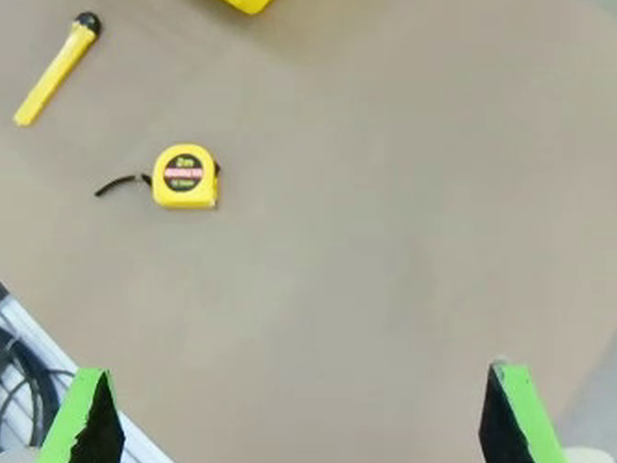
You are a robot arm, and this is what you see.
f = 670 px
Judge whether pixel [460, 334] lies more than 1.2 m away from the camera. No.
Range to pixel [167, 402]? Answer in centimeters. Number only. 57.5
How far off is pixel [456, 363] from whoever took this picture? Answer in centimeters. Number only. 55.3
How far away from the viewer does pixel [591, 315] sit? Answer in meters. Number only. 0.547
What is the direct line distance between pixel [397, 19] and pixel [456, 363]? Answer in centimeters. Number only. 33.8
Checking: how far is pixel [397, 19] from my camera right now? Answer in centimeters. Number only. 64.6
